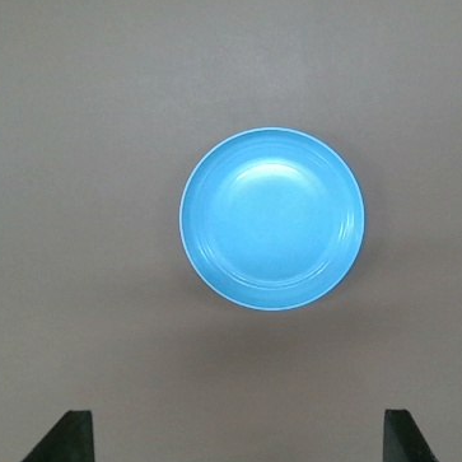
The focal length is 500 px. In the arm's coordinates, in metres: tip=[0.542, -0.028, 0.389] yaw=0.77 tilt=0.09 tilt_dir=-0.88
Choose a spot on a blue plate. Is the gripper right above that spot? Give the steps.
Blue plate: at (270, 218)
Going straight down, the gripper lands at: (264, 227)
Offset right in the image ≈ 0.007 m
Offset up in the image ≈ 0.010 m
Image right, in the arm's axes = (cos(yaw), sin(yaw)) = (cos(0.77), sin(0.77)) = (0.718, 0.696)
Image up, in the arm's axes = (-sin(yaw), cos(yaw)) = (-0.696, 0.718)
Move = offset right × image right + offset up × image up = 0.007 × (0.718, 0.696) + 0.010 × (-0.696, 0.718) = (-0.002, 0.012) m
New position = tip + move = (0.542, -0.028) + (-0.002, 0.012) = (0.540, -0.016) m
Distance to move = √((-0.002)² + 0.012²) = 0.012 m
Lined up (within 0.02 m)? 0.012 < 0.02, so yes
